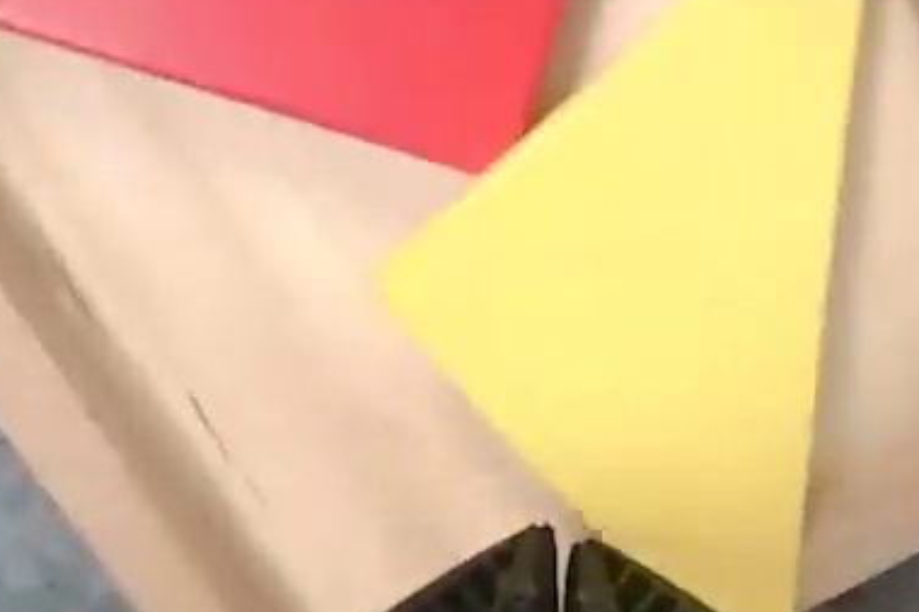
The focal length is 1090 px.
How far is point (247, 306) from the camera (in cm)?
13.3
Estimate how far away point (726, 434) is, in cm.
13.8
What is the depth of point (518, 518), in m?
0.142
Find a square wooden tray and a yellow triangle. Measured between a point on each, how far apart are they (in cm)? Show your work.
Square wooden tray: at (134, 255), depth ~ 13.0 cm
Yellow triangle: at (617, 291), depth ~ 13.2 cm
Offset in the image plane ~ 5.7 cm
Depth offset = 13.2 - 13.0 = 0.2 cm
Distance = sqrt(offset in the image plane**2 + depth offset**2) = sqrt(5.7**2 + 0.2**2) = 5.7 cm
